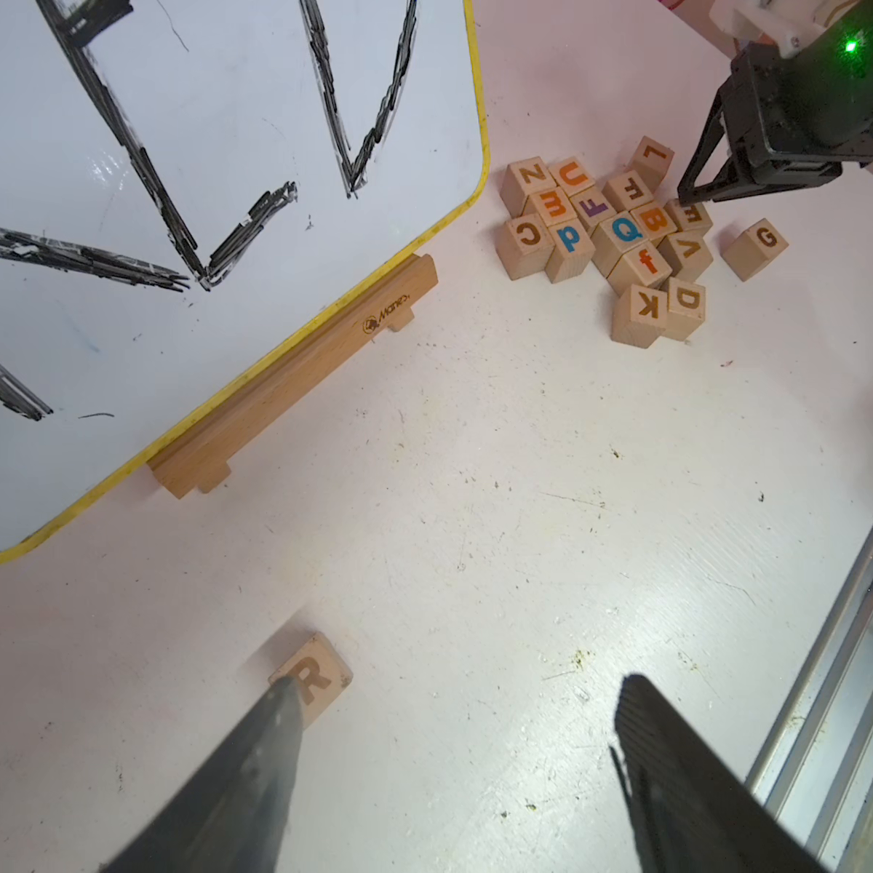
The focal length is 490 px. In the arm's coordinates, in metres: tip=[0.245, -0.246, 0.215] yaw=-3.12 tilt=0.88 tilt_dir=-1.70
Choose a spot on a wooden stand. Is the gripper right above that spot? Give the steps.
Wooden stand: pixel (188, 465)
Where the gripper would land: (398, 667)
Gap right in the image ≈ -0.111 m
Gap up in the image ≈ 0.088 m
Image right, in the arm's axes = (cos(yaw), sin(yaw)) = (cos(-3.12), sin(-3.12)) = (-1.000, -0.022)
Image up, in the arm's axes = (-sin(yaw), cos(yaw)) = (0.022, -1.000)
Move = gap right × image right + gap up × image up = -0.111 × (-1.000, -0.022) + 0.088 × (0.022, -1.000) = (0.113, -0.086) m
New position = tip + move = (0.245, -0.246) + (0.113, -0.086) = (0.358, -0.332) m
Length of the move = √(0.113² + (-0.086)²) = 0.142 m
Lined up (within 0.02 m)? 0.142 ≥ 0.02, so no
